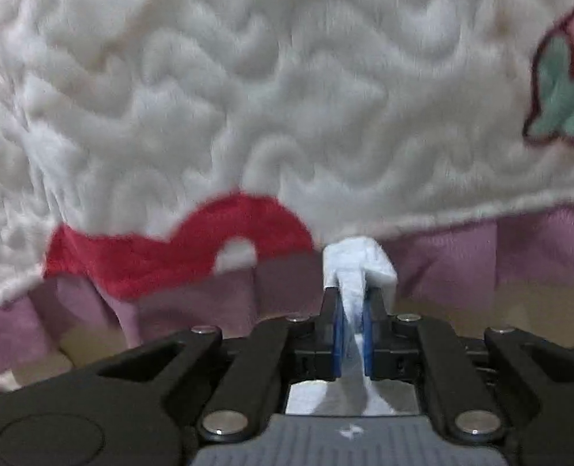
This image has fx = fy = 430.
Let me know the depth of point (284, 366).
approx. 9 cm

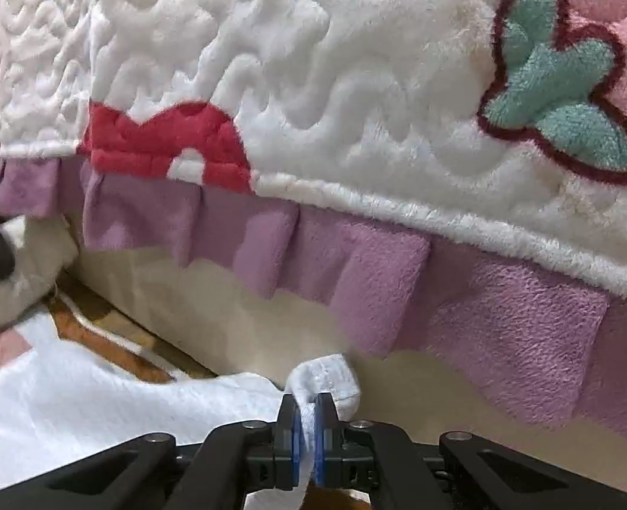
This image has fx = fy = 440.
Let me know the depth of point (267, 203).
approx. 19 cm

